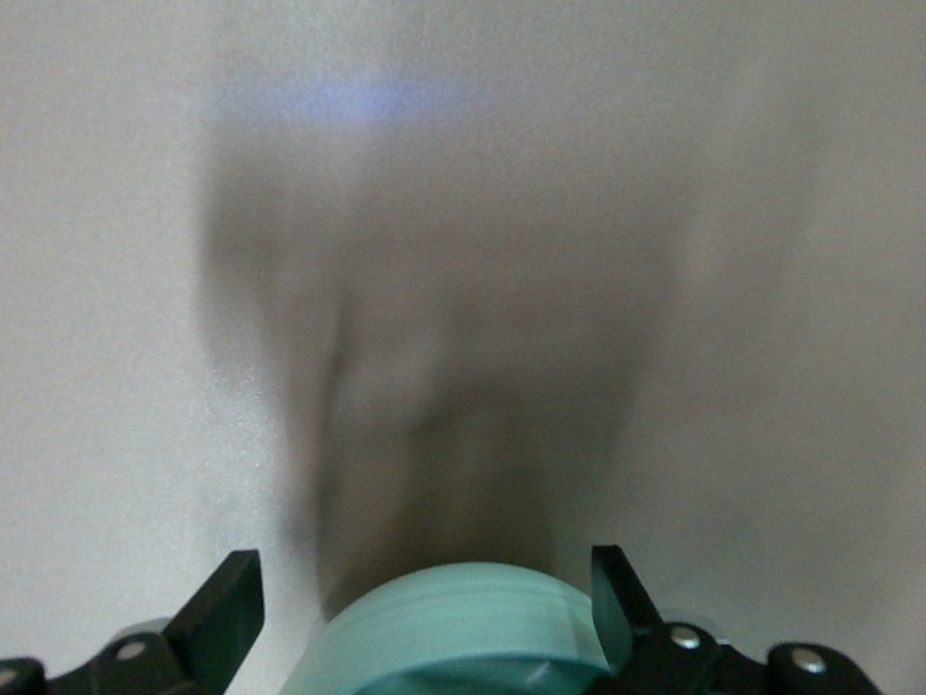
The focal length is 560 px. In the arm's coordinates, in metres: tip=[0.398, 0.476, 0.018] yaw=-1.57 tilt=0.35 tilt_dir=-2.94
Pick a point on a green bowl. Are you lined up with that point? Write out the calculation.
Green bowl: pixel (486, 629)
Where the gripper would land: (429, 553)
Gap right in the image ≈ 0.014 m
Gap up in the image ≈ -0.001 m
Image right, in the arm's axes = (cos(yaw), sin(yaw)) = (cos(-1.57), sin(-1.57)) = (0.001, -1.000)
Image up, in the arm's axes = (-sin(yaw), cos(yaw)) = (1.000, 0.001)
Move = gap right · image right + gap up · image up = 0.014 · (0.001, -1.000) + (-0.001) · (1.000, 0.001) = (-0.001, -0.014) m
New position = tip + move = (0.398, 0.476) + (-0.001, -0.014) = (0.397, 0.462) m
Distance to move = √((-0.001)² + (-0.014)²) = 0.014 m
Lined up (within 0.02 m)? 0.014 < 0.02, so yes
